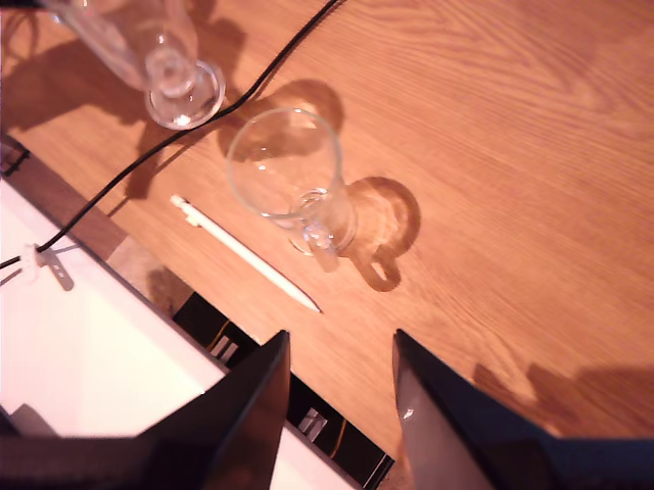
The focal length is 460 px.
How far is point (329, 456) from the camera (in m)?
0.329
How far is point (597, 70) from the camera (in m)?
0.346
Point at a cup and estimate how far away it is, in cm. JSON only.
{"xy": [289, 196], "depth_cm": 35.9}
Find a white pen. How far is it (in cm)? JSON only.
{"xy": [196, 218], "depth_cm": 36.0}
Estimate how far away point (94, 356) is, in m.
0.348
